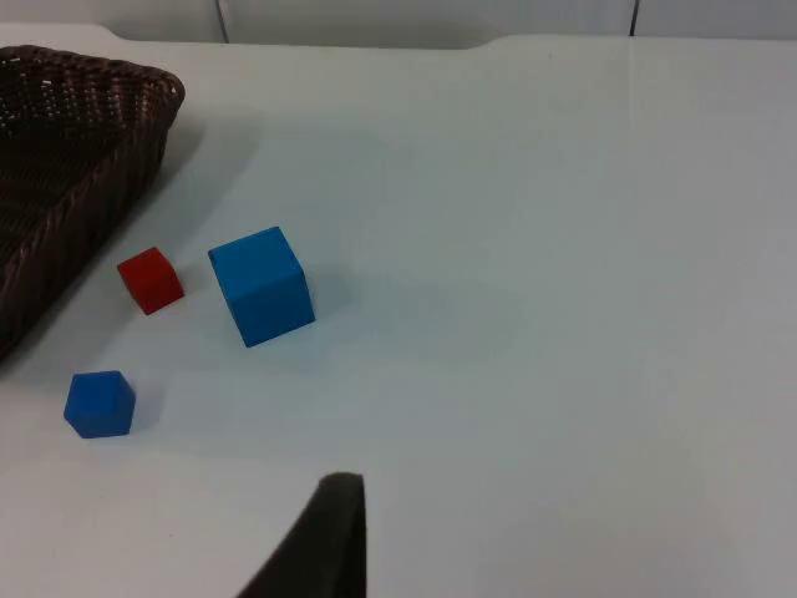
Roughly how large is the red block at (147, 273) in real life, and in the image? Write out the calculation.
Real size ≈ 3.9 cm
Endpoints: (137, 254), (165, 306)
Size in the image = √((165 - 137)² + (306 - 254)²) = 59 px
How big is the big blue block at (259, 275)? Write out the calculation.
Real size ≈ 6.6 cm
Endpoints: (245, 237), (282, 332)
Size in the image = √((282 - 245)² + (332 - 237)²) = 102 px
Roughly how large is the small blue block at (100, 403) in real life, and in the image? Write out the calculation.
Real size ≈ 4.0 cm
Endpoints: (65, 407), (135, 401)
Size in the image = √((135 - 65)² + (407 - 401)²) = 70 px
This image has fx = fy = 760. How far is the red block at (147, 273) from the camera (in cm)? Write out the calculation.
Distance from the camera = focal length · real size / size in the image = 760 · 3.9 / 59 = 50.2 cm
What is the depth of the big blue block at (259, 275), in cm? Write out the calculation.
Distance from the camera = focal length · real size / size in the image = 760 · 6.6 / 102 = 49.2 cm
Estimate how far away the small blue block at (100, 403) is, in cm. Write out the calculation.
Distance from the camera = focal length · real size / size in the image = 760 · 4.0 / 70 = 43.4 cm
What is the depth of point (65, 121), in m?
0.64
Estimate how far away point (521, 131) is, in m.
0.63
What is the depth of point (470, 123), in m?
0.64
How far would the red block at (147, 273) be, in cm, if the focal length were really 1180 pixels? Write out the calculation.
Distance from the camera = focal length · real size / size in the image = 1180 · 3.9 / 59 = 78.0 cm
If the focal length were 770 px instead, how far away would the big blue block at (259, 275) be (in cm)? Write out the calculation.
Distance from the camera = focal length · real size / size in the image = 770 · 6.6 / 102 = 49.8 cm
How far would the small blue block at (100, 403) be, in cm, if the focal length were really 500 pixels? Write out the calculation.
Distance from the camera = focal length · real size / size in the image = 500 · 4.0 / 70 = 28.6 cm
